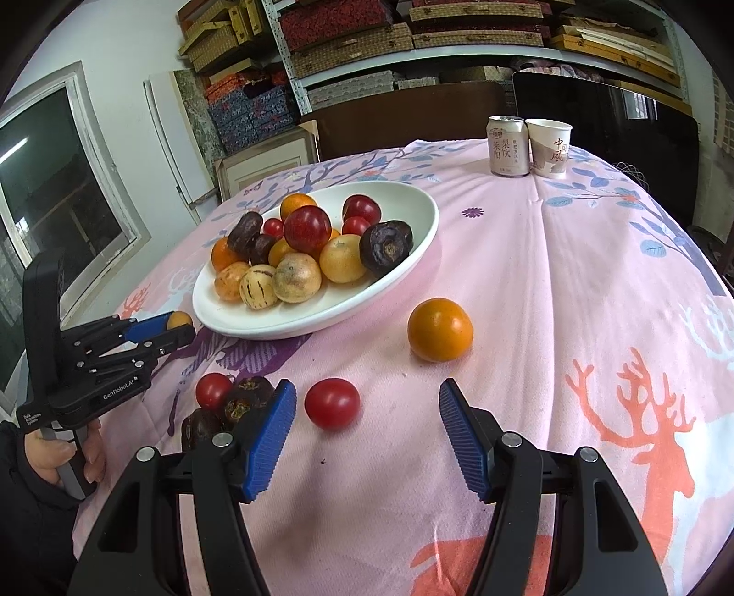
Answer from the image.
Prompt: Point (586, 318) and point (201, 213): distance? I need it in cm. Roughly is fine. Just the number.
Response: 168

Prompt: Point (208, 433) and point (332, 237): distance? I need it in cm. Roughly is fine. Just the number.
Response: 19

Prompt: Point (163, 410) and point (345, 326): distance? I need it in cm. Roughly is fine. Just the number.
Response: 18

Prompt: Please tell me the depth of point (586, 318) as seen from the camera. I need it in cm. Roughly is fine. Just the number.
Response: 15

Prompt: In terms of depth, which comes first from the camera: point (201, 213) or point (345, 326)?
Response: point (345, 326)

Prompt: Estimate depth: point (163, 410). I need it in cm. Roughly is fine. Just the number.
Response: 19

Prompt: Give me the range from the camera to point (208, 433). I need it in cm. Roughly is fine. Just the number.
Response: 13

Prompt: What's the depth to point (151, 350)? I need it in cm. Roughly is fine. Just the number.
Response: 16

